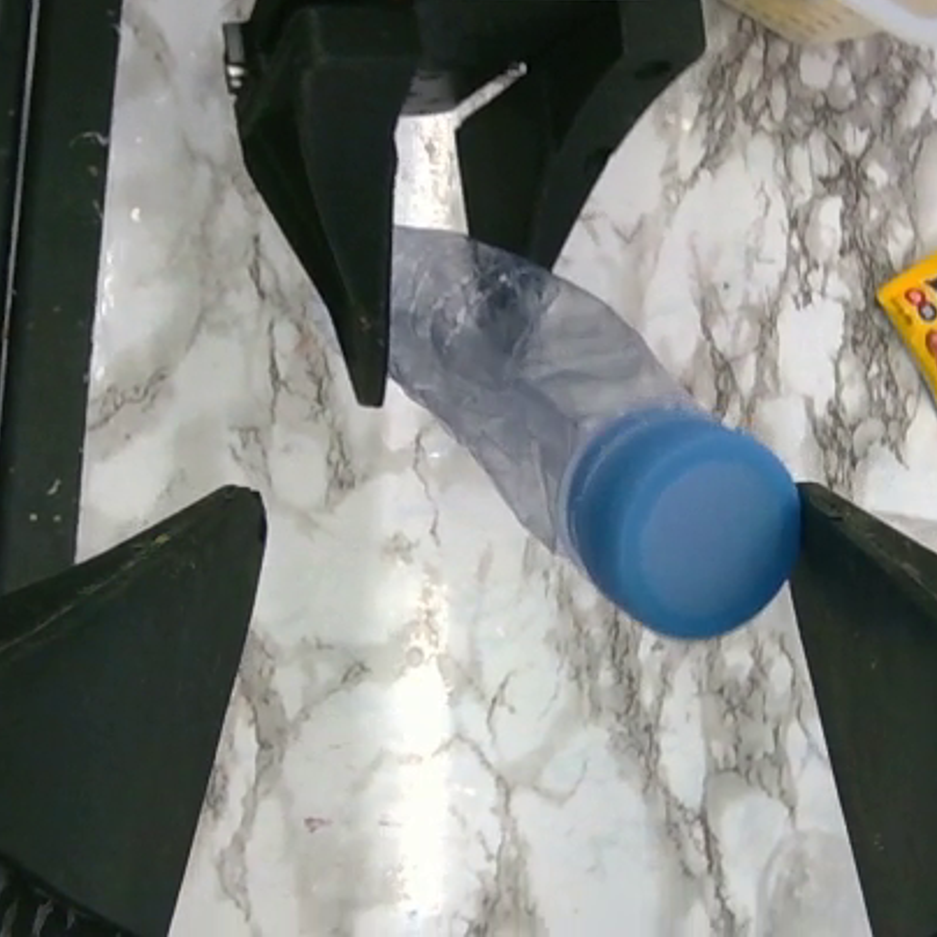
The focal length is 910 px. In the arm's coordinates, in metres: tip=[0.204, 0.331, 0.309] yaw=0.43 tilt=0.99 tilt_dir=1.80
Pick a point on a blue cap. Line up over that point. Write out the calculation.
Blue cap: at (680, 509)
Where the gripper would land: (366, 480)
Offset right in the image ≈ 0.017 m
Offset up in the image ≈ 0.000 m
Image right, in the arm's axes = (cos(yaw), sin(yaw)) = (cos(0.43), sin(0.43)) = (0.909, 0.417)
Image up, in the arm's axes = (-sin(yaw), cos(yaw)) = (-0.417, 0.909)
Move = offset right × image right + offset up × image up = 0.017 × (0.909, 0.417) + 0.000 × (-0.417, 0.909) = (0.015, 0.007) m
Target = tip + move = (0.204, 0.331) + (0.015, 0.007) = (0.219, 0.338) m
Distance to move = √(0.015² + 0.007²) = 0.017 m
Already lined up (within 0.02 m)? 0.017 < 0.02, so yes
